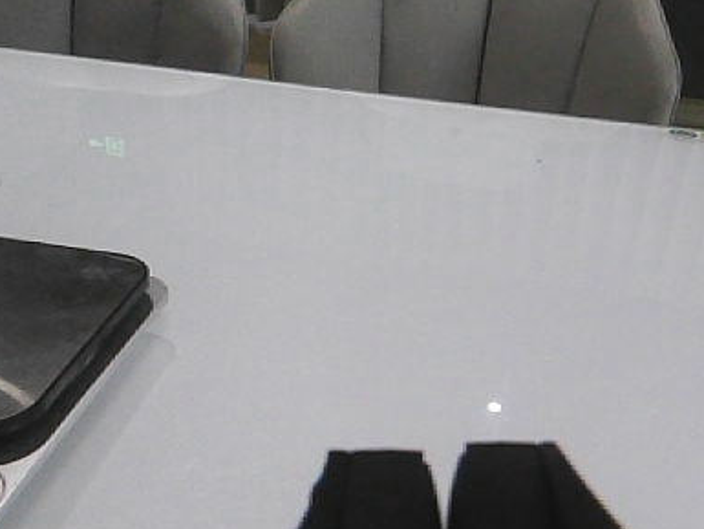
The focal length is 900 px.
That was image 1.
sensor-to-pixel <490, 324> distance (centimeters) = 50.8
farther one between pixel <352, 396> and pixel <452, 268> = pixel <452, 268>
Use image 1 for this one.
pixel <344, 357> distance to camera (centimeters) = 46.9
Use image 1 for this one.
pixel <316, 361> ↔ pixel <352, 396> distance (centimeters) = 3.4
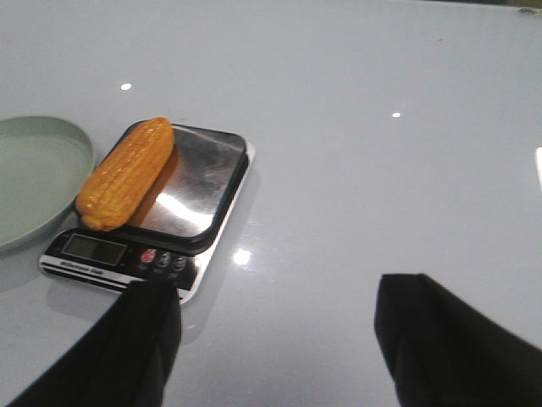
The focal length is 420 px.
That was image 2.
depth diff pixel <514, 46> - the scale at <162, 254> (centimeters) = 24.8
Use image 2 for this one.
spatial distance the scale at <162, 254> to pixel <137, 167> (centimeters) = 8.0
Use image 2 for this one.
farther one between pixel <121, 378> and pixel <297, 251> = pixel <297, 251>
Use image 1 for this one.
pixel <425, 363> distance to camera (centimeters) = 47.0
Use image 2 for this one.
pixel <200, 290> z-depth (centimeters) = 36.7
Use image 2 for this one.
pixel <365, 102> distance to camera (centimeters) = 53.9
